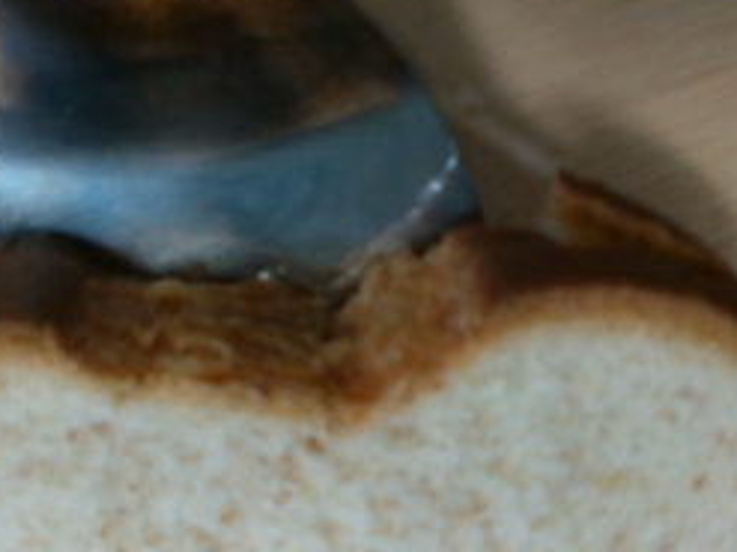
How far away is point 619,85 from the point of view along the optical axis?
0.118m

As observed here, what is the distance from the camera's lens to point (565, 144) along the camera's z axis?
4.71 inches

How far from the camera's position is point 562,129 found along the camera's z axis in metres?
0.119

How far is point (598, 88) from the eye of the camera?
0.117 metres

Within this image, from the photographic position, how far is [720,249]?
0.418 feet

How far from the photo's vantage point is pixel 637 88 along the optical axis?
0.118m

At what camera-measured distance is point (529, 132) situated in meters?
0.118

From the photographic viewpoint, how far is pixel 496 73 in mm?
115

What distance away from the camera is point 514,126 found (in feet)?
0.386
